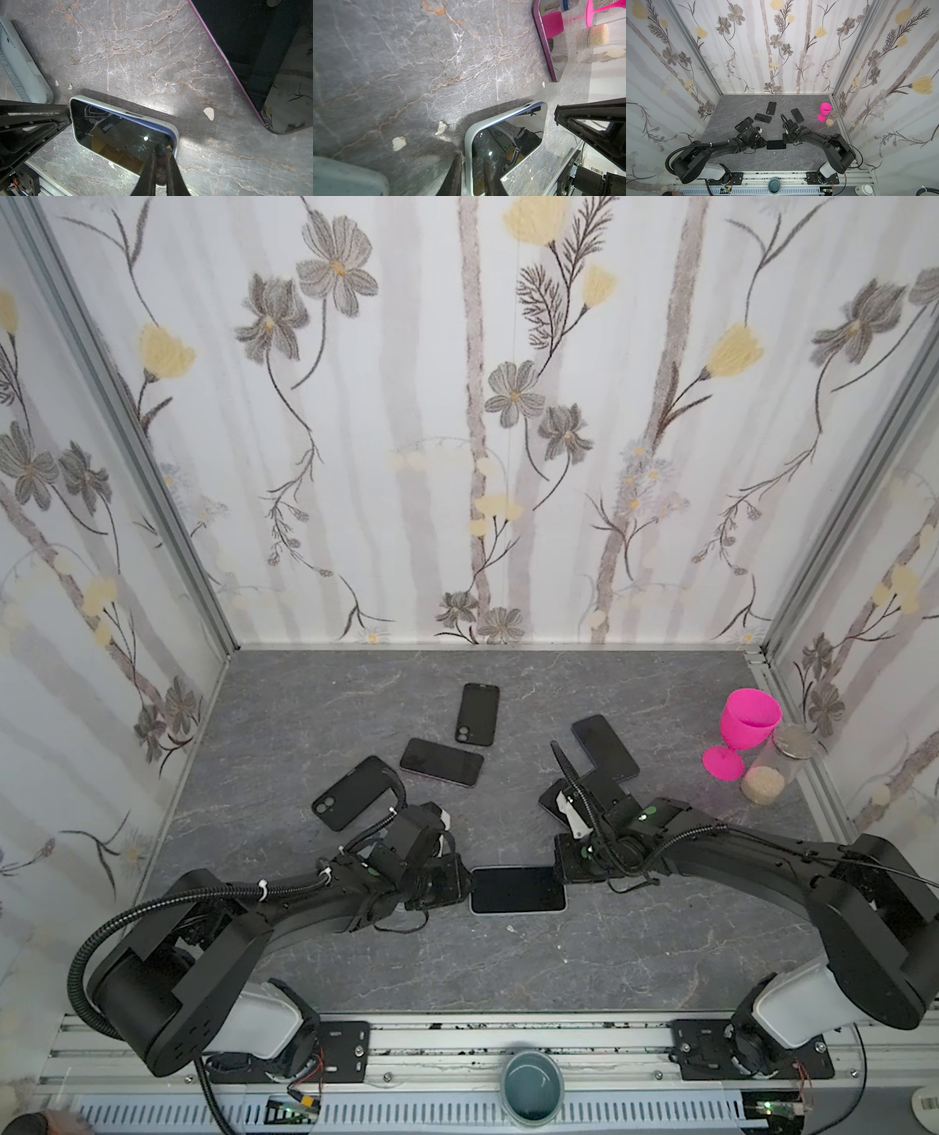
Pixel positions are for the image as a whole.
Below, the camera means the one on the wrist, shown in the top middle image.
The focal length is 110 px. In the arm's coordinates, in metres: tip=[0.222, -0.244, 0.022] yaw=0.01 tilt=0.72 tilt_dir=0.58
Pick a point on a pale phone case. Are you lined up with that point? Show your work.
Pale phone case: pixel (468, 144)
Going straight down, the gripper lands at: (470, 158)
Error right in the picture: about -0.002 m
Error up in the picture: about 0.012 m
Picture right, in the arm's axes = (cos(yaw), sin(yaw)) = (cos(0.01), sin(0.01)) = (1.000, 0.010)
Picture up, in the arm's axes = (-sin(yaw), cos(yaw)) = (-0.010, 1.000)
Move = error right * picture right + error up * picture up = -0.002 * (1.000, 0.010) + 0.012 * (-0.010, 1.000) = (-0.002, 0.012) m
New position = tip + move = (0.222, -0.244) + (-0.002, 0.012) = (0.220, -0.232) m
Distance to move = sqrt((-0.002)^2 + 0.012^2) = 0.012 m
Lined up (within 0.02 m)? 0.012 < 0.02, so yes
